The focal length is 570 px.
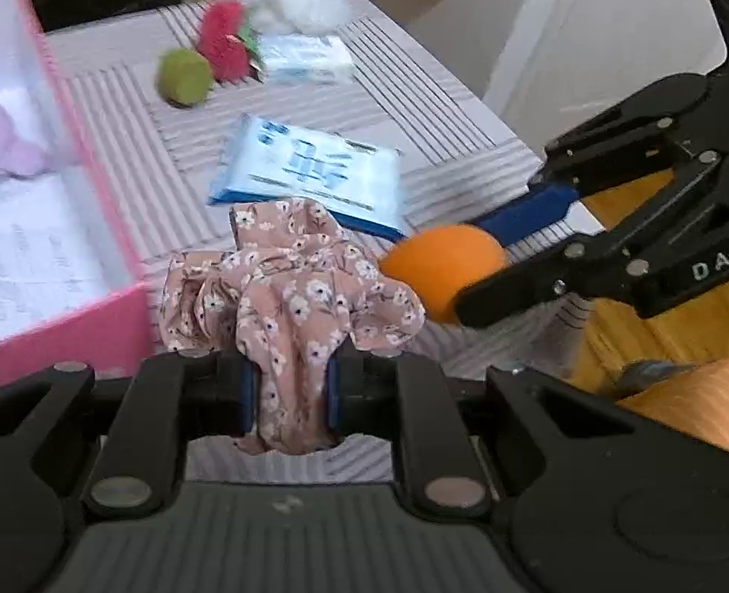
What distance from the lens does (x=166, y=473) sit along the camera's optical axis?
6.6 centimetres

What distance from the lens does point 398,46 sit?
51.1cm

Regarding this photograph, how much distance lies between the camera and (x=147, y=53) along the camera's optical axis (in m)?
0.421

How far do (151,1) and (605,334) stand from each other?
1196 millimetres

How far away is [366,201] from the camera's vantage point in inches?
14.62

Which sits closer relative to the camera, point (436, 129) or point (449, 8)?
point (436, 129)

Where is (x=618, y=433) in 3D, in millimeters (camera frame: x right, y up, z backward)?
(41, -23, -84)

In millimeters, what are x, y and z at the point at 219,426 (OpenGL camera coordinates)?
(-28, -27, -110)

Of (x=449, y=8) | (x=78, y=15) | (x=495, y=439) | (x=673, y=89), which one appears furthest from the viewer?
(x=449, y=8)

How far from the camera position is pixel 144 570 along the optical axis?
0.156 feet

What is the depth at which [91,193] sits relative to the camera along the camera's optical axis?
231 millimetres

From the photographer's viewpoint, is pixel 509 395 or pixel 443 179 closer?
pixel 509 395

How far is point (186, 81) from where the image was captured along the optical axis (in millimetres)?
378

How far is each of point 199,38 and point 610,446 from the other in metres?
0.433

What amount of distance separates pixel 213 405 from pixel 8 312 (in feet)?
0.773

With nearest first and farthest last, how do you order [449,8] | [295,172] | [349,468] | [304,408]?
[304,408]
[349,468]
[295,172]
[449,8]

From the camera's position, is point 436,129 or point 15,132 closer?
point 15,132

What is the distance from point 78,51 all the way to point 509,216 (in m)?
0.385

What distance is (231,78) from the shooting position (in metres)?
0.421

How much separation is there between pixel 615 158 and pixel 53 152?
1.038 feet

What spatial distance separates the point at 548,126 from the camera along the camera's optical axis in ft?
4.288

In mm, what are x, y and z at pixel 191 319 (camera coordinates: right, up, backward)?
(-45, -7, -144)

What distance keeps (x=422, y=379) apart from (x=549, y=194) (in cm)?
15.3
